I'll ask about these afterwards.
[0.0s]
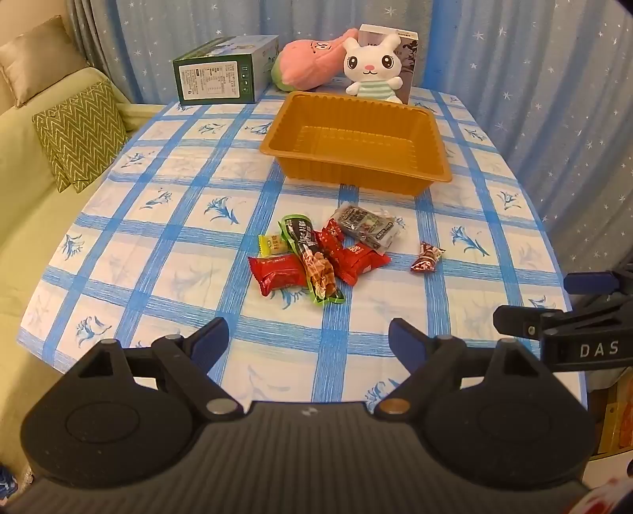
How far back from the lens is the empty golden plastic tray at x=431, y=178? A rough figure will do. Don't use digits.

thirty-seven centimetres

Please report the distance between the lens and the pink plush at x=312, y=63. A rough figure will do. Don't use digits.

fifty-nine centimetres

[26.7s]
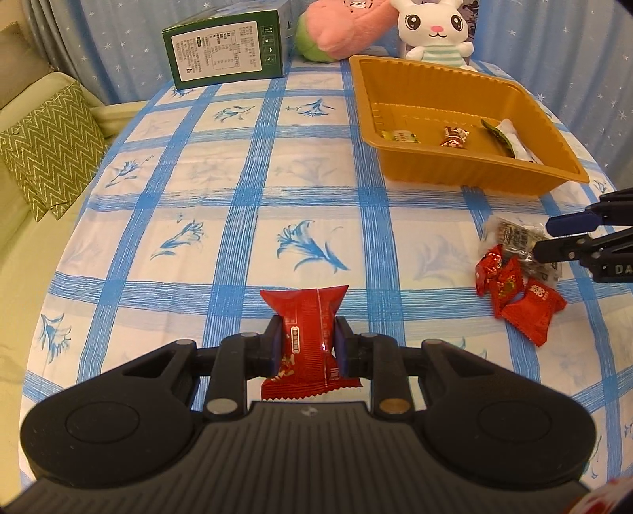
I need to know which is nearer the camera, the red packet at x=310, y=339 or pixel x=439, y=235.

the red packet at x=310, y=339

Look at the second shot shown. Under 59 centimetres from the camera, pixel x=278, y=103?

yep

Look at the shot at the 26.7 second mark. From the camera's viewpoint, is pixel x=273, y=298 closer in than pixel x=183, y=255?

yep

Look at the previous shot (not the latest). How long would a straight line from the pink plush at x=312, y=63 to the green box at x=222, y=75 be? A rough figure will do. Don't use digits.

twenty-one centimetres

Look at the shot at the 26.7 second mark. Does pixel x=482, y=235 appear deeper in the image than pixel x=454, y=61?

nope

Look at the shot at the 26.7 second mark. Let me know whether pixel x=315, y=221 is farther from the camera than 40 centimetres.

nope

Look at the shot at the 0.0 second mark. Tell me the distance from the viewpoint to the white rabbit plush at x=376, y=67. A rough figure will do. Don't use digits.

fifty-one centimetres

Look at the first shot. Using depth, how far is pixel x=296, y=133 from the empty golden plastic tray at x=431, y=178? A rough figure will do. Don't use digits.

twenty-six centimetres

